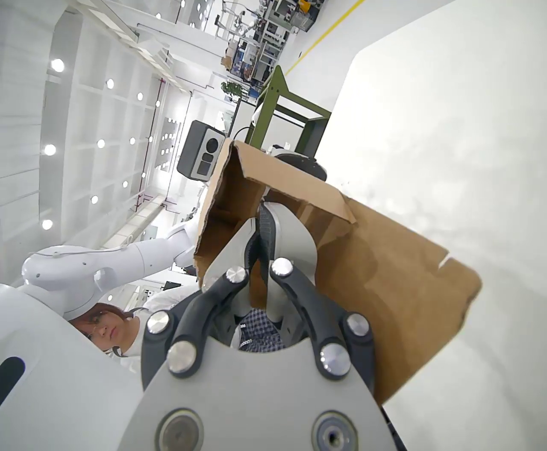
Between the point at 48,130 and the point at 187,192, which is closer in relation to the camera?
the point at 48,130

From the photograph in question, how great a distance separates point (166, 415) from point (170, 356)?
0.014m

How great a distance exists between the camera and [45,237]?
3.582 metres

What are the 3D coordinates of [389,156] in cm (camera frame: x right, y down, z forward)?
(22.0, -11.0, 36.0)

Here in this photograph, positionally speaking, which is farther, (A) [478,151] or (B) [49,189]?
(B) [49,189]

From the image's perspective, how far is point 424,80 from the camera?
315mm

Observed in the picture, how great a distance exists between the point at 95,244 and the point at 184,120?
400.5 centimetres

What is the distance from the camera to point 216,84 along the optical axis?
17.645 feet

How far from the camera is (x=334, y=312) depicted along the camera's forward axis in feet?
0.250

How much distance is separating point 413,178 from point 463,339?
0.719 ft

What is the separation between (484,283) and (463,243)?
4.9 centimetres

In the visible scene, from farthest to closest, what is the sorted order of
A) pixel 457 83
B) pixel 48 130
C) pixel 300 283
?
pixel 48 130 > pixel 457 83 > pixel 300 283

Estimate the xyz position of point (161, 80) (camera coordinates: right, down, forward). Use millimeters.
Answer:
(-3018, -3892, 5646)

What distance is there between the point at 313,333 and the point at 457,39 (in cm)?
45.2

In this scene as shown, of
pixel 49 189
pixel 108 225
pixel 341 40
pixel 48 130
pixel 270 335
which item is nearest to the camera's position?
pixel 270 335

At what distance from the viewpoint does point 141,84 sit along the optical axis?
4.963 meters

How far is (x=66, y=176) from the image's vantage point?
3.664 m

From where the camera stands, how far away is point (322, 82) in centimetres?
218.9

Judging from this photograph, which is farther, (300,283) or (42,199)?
(42,199)

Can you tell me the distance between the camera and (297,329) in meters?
0.078

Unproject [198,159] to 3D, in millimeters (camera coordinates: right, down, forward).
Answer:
(-81, -68, 242)

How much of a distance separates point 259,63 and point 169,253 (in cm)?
506.6

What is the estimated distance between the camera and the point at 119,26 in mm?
3288
